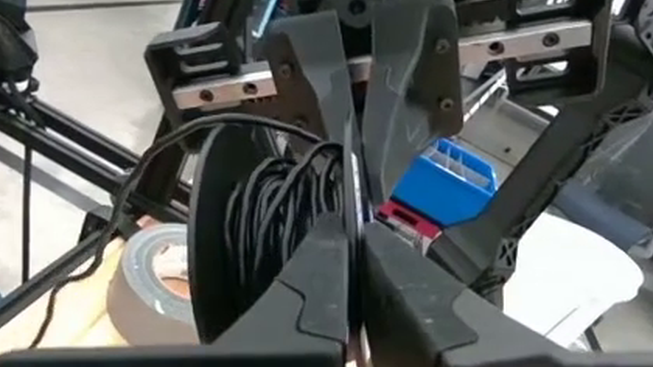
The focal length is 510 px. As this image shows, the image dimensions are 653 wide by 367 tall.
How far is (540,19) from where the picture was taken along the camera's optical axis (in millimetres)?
197

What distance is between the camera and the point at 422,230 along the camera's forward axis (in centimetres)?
206.6

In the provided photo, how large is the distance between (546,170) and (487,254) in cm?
10.3

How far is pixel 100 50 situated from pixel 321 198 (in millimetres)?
2937

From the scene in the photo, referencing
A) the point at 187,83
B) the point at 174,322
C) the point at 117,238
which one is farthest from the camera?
the point at 117,238

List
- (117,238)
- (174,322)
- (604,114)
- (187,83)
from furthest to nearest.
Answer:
(117,238) > (604,114) > (174,322) > (187,83)

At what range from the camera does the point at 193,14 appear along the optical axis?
2.35m

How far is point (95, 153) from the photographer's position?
2.057 ft

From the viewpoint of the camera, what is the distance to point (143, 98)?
244.3cm

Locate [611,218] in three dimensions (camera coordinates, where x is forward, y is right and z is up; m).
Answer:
(2.523, 1.397, -0.169)

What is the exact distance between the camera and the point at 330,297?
0.233ft

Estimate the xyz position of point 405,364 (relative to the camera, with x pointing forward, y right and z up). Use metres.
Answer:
(0.073, 0.011, -0.026)

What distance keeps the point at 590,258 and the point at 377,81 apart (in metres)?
1.70

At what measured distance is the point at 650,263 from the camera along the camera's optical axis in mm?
3351

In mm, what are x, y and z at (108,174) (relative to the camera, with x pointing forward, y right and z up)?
(582, -257, 10)

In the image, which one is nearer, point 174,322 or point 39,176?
point 174,322

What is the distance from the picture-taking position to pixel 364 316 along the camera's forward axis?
3.69 inches

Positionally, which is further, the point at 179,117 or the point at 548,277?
the point at 548,277

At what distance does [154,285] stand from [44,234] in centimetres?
126.1

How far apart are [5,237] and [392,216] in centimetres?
136.7

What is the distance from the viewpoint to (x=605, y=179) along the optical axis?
8.940 feet

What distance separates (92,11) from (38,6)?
0.36m

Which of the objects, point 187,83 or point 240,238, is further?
point 187,83
